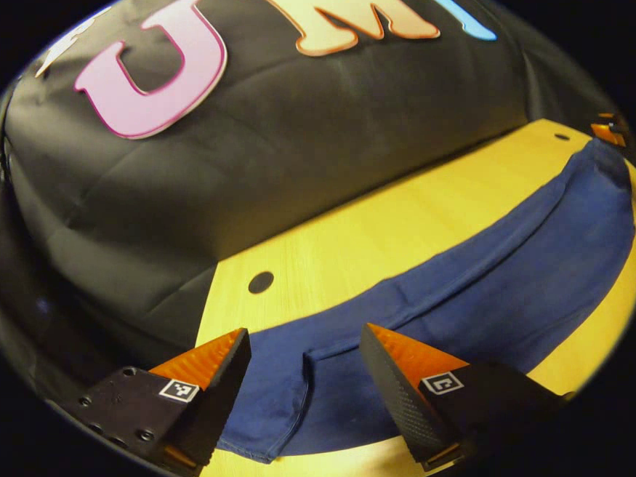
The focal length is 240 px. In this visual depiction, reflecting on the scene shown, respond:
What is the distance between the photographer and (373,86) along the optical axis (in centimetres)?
33.2

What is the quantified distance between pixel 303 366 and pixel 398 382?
0.589 ft

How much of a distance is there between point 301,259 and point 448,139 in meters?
0.459

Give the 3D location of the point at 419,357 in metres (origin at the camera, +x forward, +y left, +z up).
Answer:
(0.098, -0.054, -0.070)

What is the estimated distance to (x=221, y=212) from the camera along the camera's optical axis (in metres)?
0.446

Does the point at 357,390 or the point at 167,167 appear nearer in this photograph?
the point at 357,390

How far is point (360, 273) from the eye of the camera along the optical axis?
13.30 inches

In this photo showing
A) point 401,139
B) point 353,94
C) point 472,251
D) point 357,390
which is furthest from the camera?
point 401,139

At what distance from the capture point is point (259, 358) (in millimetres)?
264

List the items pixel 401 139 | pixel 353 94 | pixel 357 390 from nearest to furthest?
pixel 357 390, pixel 353 94, pixel 401 139

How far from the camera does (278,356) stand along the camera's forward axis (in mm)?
256

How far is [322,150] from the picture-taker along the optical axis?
402mm

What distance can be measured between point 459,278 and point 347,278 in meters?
0.161

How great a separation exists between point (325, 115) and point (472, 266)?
350mm

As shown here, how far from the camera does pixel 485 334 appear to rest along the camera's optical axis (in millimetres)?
165

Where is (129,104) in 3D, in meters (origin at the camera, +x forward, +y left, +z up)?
(0.236, 0.323, 0.266)

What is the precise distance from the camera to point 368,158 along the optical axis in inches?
17.20

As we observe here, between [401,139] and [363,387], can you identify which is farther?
[401,139]

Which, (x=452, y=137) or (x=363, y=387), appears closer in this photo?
(x=363, y=387)

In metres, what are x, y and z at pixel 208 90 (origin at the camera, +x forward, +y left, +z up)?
(0.273, 0.172, 0.271)

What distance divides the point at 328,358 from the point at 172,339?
2.230 ft

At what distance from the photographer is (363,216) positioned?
18.03 inches

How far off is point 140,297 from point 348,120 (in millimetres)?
732
